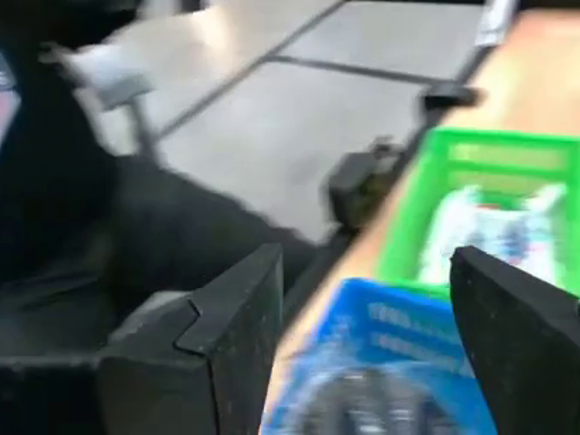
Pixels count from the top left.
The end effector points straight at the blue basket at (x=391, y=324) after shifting 3 cm to the right and 11 cm down.
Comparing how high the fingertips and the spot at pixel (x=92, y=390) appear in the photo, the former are higher.
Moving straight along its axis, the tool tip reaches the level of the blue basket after 12 cm.
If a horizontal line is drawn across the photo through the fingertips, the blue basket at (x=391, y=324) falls below it.
